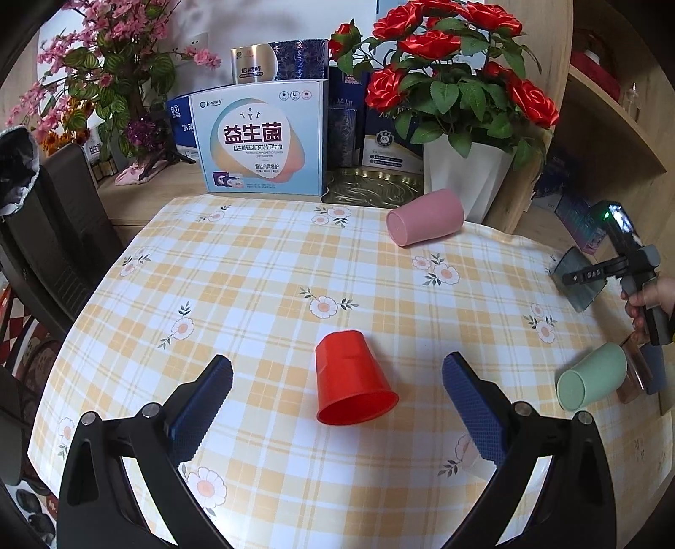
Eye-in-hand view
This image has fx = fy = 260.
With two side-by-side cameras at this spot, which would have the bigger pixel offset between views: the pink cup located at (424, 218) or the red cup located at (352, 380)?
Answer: The red cup
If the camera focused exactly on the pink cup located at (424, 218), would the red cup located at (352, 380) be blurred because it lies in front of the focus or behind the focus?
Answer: In front of the focus
